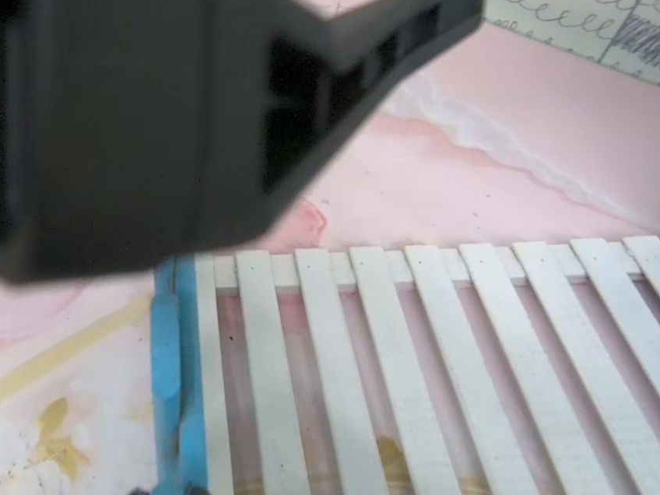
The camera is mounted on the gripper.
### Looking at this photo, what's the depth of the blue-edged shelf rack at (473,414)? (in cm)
27.6

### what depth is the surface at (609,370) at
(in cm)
30.8

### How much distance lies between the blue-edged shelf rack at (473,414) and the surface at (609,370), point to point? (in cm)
7.4

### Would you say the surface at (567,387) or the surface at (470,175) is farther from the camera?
surface at (470,175)

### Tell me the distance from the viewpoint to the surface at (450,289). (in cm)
31.6

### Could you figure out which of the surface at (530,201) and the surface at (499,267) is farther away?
surface at (530,201)

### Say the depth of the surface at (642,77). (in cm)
53.9

